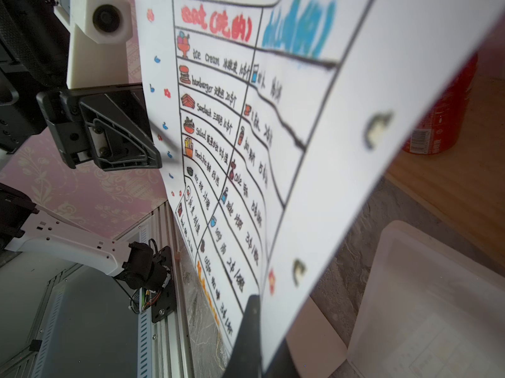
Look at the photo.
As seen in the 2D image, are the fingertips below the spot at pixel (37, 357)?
no

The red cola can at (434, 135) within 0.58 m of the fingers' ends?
yes

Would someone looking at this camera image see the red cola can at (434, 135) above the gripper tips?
yes

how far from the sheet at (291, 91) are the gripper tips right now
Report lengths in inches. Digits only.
3.3

